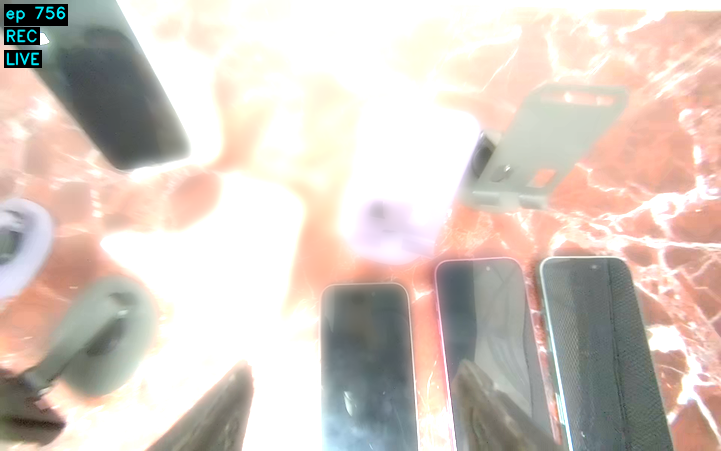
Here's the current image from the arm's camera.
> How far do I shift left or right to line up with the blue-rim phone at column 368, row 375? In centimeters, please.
Looks like 1.5 centimetres right.
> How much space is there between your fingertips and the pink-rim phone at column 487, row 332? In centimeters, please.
Roughly 15.0 centimetres.
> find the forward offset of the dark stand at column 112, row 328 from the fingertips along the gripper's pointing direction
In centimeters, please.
8.9 centimetres along the approach axis.
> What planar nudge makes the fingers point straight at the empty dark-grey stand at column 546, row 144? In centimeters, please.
Move 12.9 centimetres right and 5.9 centimetres up to align with the empty dark-grey stand at column 546, row 144.
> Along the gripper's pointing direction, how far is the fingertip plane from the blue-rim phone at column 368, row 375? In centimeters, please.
The blue-rim phone at column 368, row 375 is 6.3 centimetres ahead.
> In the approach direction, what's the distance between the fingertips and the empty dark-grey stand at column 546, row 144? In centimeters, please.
It's 10.6 centimetres.
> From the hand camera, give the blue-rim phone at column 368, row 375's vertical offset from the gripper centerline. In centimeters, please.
Looks like 9.2 centimetres down.
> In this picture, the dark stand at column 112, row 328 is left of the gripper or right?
Left, as far as I can tell.
